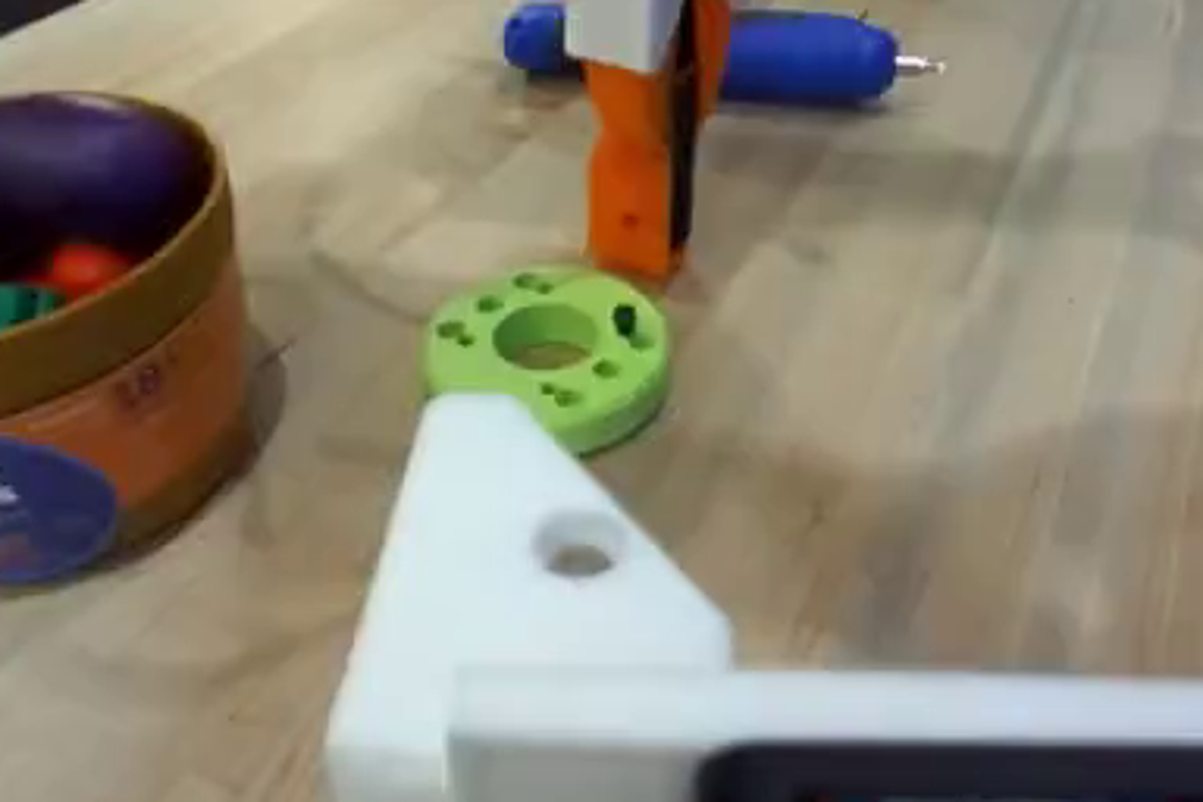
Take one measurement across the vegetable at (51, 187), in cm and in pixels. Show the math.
True span ≈ 4.7 cm
Edge pixels: (42, 95), (57, 241)
Span in pixels = √((57 - 42)² + (241 - 95)²) = 147 px
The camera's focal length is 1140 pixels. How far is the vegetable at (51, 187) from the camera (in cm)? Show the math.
Distance = focal length · true span / span in pixels = 1140 · 4.7 / 147 = 36.4 cm
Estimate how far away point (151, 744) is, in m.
0.300
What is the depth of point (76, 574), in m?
0.342
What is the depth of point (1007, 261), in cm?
49.2
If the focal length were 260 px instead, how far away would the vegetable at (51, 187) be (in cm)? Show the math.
Distance = focal length · true span / span in pixels = 260 · 4.7 / 147 = 8.3 cm
